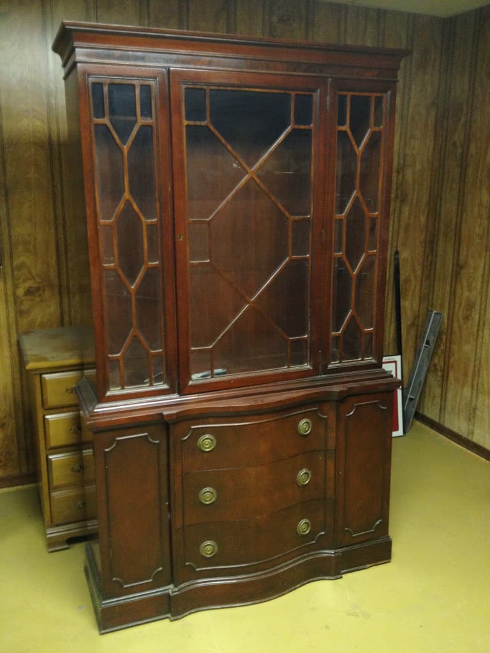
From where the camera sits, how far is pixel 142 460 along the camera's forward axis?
2.03 metres

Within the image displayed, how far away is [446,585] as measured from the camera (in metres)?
2.30

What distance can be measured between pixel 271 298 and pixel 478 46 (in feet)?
6.54

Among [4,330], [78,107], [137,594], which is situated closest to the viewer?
[78,107]

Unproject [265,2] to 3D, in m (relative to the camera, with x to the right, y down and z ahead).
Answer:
(0.10, -1.59, 2.90)

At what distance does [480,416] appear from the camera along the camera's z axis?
3.28 m

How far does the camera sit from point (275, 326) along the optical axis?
2207 mm

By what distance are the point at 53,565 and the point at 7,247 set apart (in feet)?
4.61

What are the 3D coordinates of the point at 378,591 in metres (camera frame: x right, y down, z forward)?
(0.51, 1.02, 2.27)

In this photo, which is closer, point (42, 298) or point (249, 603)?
point (249, 603)

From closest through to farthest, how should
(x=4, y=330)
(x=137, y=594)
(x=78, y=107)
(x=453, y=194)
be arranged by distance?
(x=78, y=107) < (x=137, y=594) < (x=4, y=330) < (x=453, y=194)

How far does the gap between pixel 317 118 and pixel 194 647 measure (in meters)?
1.86

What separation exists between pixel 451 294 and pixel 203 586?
2198mm

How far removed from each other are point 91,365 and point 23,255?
3.13 ft

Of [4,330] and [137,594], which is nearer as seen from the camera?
[137,594]

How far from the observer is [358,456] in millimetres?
2334

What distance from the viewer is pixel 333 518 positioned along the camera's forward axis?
233 cm

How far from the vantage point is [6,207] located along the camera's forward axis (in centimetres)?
267

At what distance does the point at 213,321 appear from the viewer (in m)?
2.15

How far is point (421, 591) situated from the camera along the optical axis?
227 cm

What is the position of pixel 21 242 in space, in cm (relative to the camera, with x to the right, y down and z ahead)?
(-103, -39, 273)

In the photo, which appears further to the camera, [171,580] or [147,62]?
[171,580]

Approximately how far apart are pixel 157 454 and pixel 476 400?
203 centimetres
